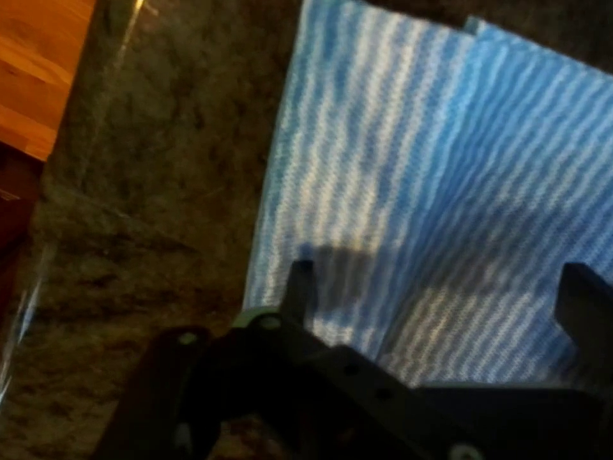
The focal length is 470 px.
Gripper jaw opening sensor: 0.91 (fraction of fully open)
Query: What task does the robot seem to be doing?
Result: Picking up or folding a cloth
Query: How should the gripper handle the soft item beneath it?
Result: Pinch an edge or fold of the cloth gently and lift it slowly so that it doesn't slip or bunch up.
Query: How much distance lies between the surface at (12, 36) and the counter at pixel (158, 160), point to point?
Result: 1.220m.
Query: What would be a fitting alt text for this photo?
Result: A black robotic gripper hovers over a folded blue and white striped cloth on a dark, mottled countertop.
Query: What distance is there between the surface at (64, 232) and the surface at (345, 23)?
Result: 0.135m.
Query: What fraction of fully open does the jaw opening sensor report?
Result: 0.91 of fully open
